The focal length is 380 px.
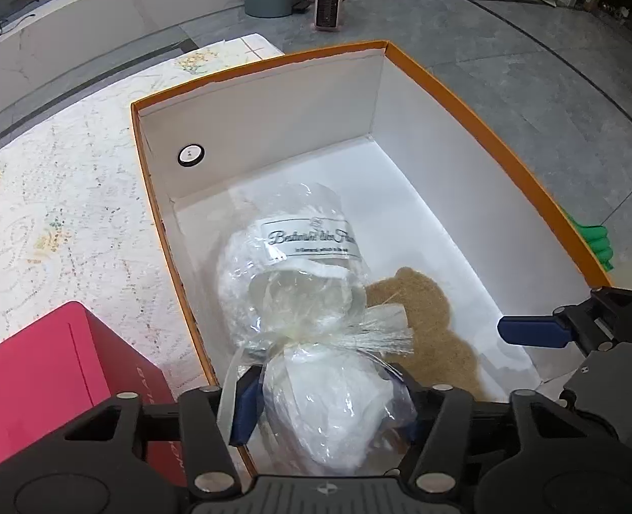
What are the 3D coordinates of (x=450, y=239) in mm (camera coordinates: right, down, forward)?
(117, -17, 315)

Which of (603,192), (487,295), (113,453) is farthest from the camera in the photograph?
(603,192)

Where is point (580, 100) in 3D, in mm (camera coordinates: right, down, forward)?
(1102, -687, 1205)

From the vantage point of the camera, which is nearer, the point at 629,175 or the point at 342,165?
the point at 342,165

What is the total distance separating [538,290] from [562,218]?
2.43 inches

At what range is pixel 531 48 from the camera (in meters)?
1.400

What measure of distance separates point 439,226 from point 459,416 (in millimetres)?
262

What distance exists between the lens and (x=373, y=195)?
0.336 meters

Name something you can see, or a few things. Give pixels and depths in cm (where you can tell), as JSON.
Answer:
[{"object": "red box", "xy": [42, 390], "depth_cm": 13.0}, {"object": "lace tablecloth", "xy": [38, 227]}, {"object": "orange-rimmed white box", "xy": [497, 146], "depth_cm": 22.2}]

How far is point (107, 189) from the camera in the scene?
1.091 feet

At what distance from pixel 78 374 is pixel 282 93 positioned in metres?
0.246

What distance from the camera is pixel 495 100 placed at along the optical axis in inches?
43.56

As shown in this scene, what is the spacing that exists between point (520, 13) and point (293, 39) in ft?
4.935

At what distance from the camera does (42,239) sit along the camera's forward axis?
30.2cm

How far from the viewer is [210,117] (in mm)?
272

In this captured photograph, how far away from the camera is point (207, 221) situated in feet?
1.034

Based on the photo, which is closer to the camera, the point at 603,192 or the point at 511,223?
the point at 511,223

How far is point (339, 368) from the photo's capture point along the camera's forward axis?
0.117 m
